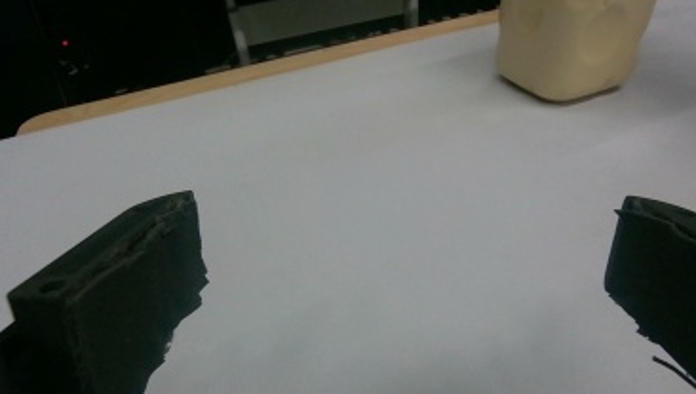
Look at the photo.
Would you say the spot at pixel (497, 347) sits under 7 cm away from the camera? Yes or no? No.
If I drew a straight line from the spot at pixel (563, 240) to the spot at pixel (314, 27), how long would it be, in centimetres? 167.5 cm.
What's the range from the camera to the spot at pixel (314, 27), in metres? 1.689 m.
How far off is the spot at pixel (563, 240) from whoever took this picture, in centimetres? 19.6 cm.
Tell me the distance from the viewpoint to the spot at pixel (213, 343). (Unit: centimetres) 17.1 cm.
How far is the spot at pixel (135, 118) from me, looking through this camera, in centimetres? 34.4 cm.
